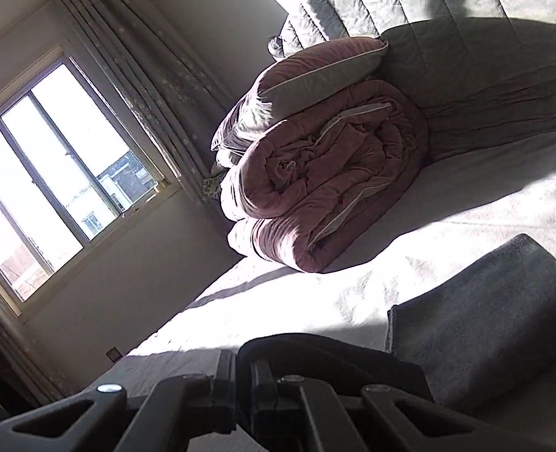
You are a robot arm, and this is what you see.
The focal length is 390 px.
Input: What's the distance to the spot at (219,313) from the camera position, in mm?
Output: 1051
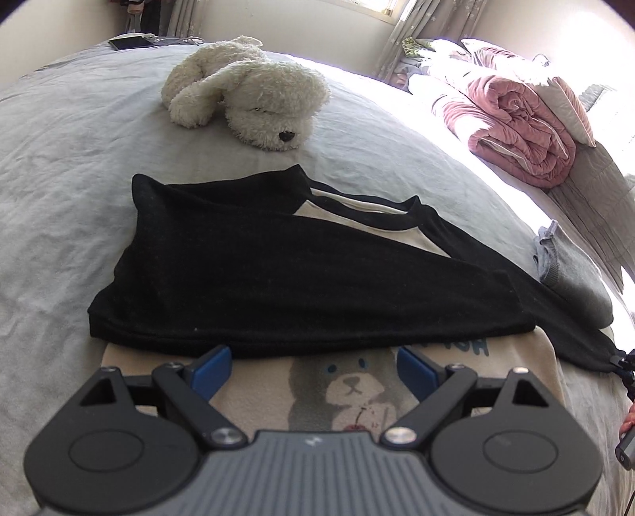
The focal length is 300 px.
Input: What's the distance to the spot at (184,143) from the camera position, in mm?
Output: 292
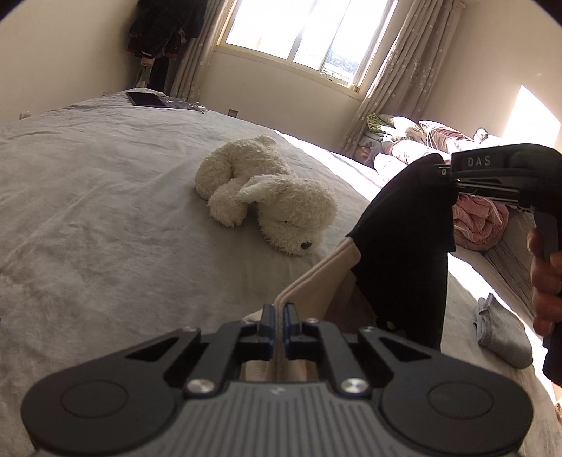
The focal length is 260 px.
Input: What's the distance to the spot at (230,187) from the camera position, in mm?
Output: 417
